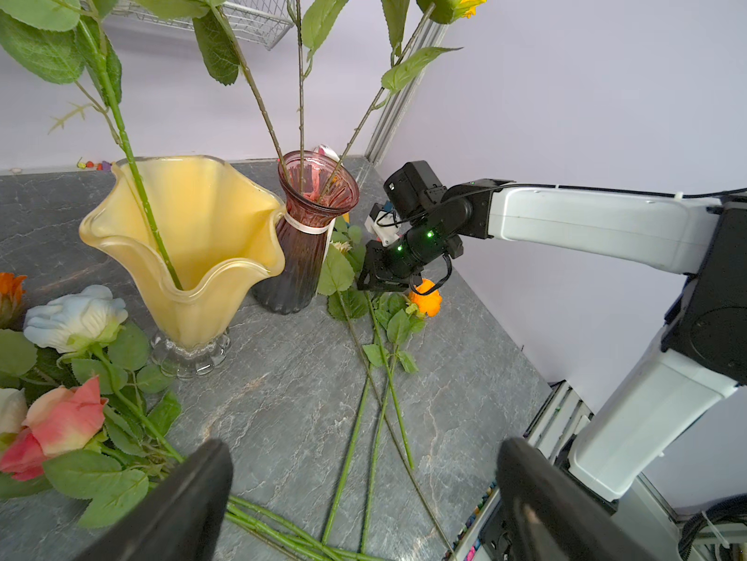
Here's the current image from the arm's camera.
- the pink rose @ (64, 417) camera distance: 10.9 inches
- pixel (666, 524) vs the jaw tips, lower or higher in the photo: lower
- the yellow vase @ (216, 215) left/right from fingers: left: 5.6 inches
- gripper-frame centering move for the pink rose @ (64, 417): left: 10.2 inches / down: 5.5 inches
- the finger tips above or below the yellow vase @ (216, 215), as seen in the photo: below
